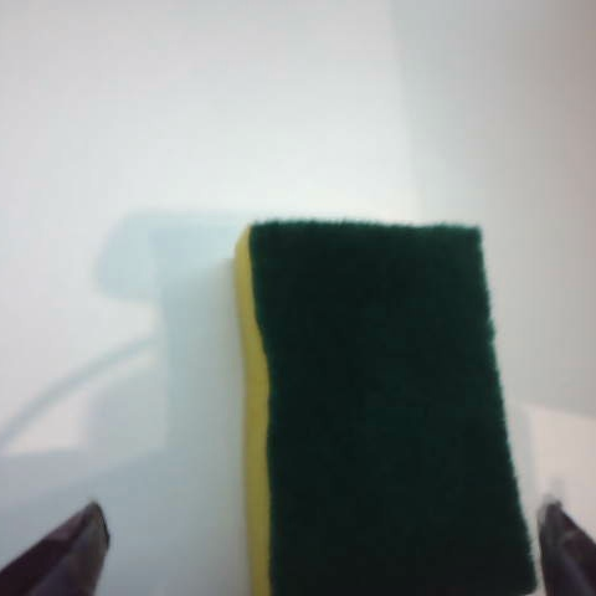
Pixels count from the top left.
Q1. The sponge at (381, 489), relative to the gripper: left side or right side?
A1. right

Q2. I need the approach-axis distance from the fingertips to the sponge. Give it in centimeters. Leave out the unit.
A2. 3.6

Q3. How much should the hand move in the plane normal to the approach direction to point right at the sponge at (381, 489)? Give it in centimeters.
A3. right 1.0, down 3.1

